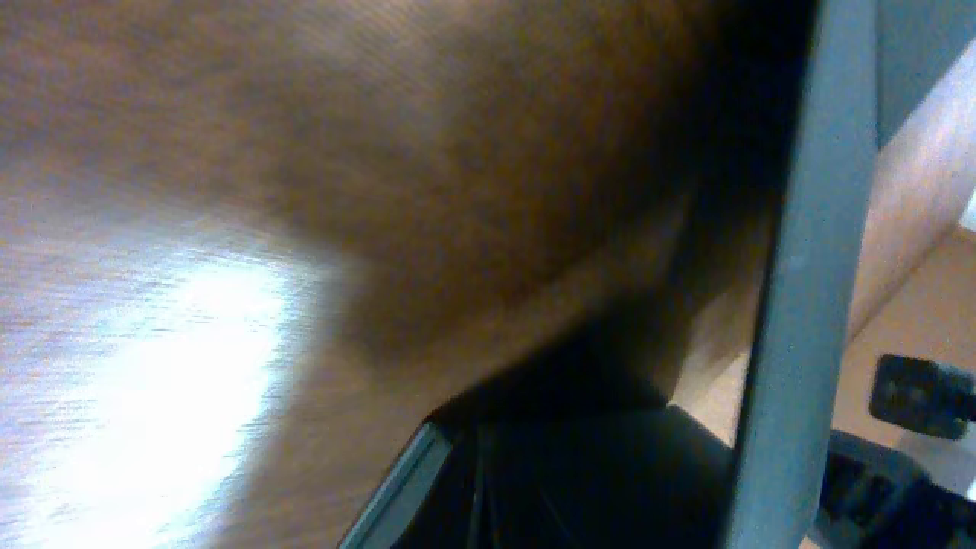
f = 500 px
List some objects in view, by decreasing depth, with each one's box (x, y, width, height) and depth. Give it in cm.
- black plastic part: [869, 355, 105, 84], 28.2 cm
- black plastic part: [810, 432, 166, 117], 26.6 cm

